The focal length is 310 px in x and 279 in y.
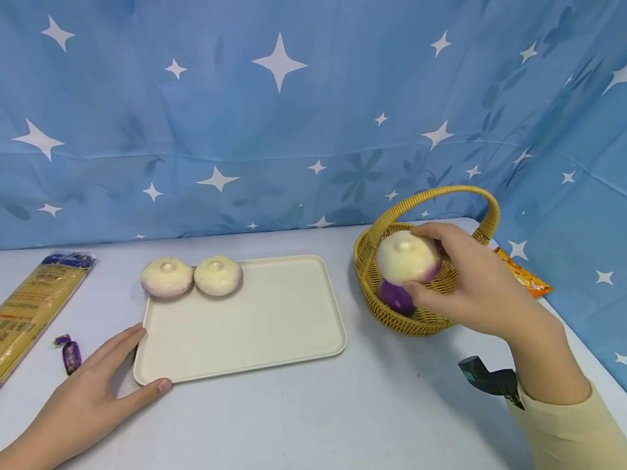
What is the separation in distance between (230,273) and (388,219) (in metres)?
0.280

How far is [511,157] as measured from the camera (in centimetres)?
58.7

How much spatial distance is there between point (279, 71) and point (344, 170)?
0.702 feet

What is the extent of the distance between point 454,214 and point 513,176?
15.2 cm

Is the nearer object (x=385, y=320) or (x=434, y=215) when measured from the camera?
(x=385, y=320)

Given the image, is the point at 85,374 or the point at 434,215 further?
the point at 434,215

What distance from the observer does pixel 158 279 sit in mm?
487

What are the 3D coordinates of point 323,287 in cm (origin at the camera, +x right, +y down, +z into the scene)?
(1.8, 10.5, 55.1)

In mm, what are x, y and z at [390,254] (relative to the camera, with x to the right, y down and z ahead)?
(90, 25, 354)

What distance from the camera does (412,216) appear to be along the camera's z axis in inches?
28.45

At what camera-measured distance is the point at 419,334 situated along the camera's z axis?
0.493m

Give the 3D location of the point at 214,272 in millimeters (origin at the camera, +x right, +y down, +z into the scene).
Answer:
(-160, 68, 509)

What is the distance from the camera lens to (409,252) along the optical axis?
0.343 m

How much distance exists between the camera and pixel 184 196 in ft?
1.672

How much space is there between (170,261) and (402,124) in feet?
1.474

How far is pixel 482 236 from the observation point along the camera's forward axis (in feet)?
1.579

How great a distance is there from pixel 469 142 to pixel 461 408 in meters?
0.488

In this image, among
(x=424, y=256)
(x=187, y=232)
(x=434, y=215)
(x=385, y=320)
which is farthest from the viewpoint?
(x=434, y=215)

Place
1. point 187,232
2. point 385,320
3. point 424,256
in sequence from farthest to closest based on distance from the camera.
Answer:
point 187,232
point 385,320
point 424,256

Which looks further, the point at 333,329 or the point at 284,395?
the point at 333,329

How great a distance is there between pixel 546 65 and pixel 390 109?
25.8cm

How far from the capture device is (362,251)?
476 mm

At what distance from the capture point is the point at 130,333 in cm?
45.0
